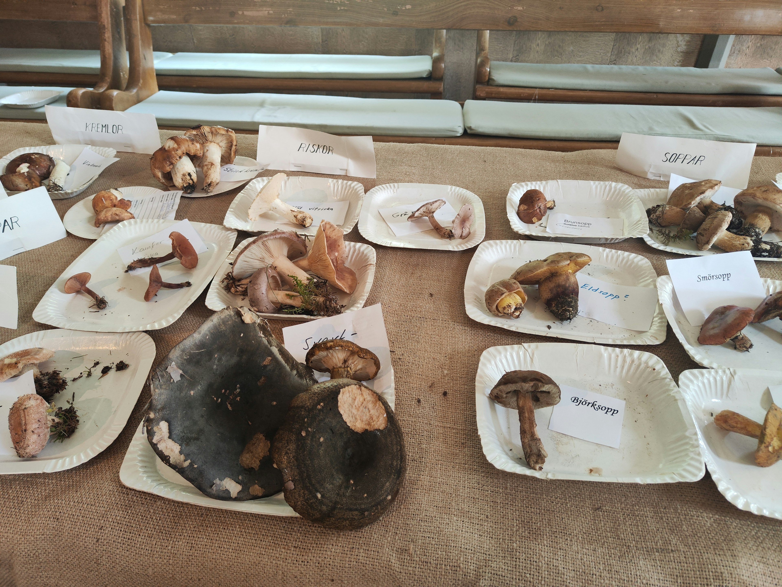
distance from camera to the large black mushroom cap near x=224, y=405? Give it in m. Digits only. 0.448
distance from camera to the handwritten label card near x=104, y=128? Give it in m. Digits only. 0.994
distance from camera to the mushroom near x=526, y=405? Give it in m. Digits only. 0.514
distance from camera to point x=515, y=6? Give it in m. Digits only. 1.110
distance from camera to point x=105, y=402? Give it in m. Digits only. 0.551
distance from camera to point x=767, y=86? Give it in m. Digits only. 1.253
